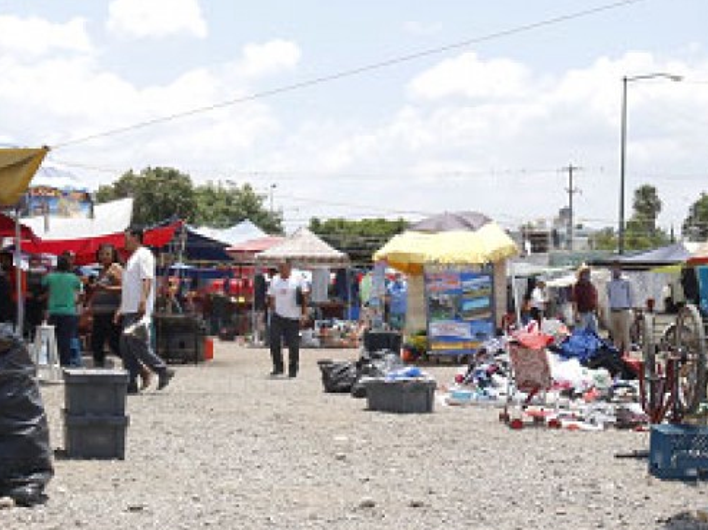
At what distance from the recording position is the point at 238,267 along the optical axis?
43793 millimetres

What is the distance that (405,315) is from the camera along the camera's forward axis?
3020cm

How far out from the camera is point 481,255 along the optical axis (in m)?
26.1

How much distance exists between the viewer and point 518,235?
7690cm

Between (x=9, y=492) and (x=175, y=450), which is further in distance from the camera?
(x=175, y=450)

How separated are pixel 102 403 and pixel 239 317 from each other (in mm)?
26349

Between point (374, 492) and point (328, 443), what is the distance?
2.92m

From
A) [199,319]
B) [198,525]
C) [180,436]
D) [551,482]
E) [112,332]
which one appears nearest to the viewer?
[198,525]

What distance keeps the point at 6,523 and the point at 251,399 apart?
9398 mm

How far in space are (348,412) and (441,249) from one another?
34.5 feet

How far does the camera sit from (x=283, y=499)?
9.54 meters

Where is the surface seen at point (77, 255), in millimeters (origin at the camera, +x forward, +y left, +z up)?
(27871, 5502, 195)

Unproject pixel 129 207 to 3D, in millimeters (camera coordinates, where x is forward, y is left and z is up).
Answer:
(27174, 4358, 1108)

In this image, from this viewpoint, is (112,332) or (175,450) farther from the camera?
(112,332)

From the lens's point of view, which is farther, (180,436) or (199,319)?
(199,319)

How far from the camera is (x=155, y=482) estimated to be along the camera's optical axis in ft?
33.2

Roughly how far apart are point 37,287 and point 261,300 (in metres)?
11.4

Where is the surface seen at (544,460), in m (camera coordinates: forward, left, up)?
(12.06, -1.60, -1.65)

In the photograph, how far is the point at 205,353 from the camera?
2549 cm

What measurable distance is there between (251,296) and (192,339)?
13.0 meters

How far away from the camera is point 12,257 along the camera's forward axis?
21.1 metres

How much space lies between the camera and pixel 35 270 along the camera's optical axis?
29.4m

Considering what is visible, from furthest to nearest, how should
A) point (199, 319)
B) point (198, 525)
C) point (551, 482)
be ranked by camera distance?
point (199, 319) → point (551, 482) → point (198, 525)
